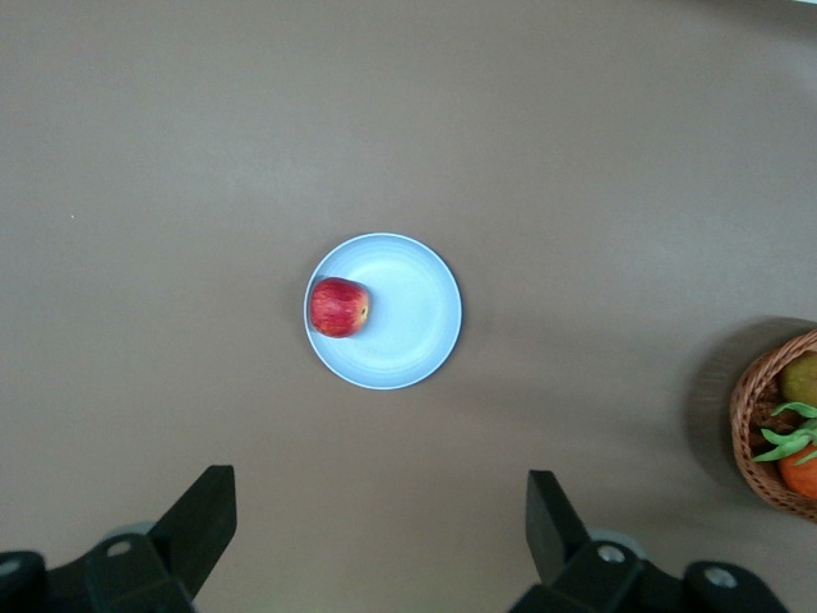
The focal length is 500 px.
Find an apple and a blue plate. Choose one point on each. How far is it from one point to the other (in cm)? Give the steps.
Apple: pixel (338, 300), depth ≈ 57.4 cm
Blue plate: pixel (410, 332), depth ≈ 64.6 cm
Offset across the image ≈ 9.2 cm
Depth offset = 64.6 - 57.4 = 7.2 cm
Straight-line distance = √(offset across the image² + depth offset²) = √(9.2² + 7.2²) = 11.7 cm
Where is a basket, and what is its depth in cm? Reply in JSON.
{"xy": [761, 475], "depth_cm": 59.9}
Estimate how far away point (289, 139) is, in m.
0.628
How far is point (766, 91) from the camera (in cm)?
60.1
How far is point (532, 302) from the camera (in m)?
0.643
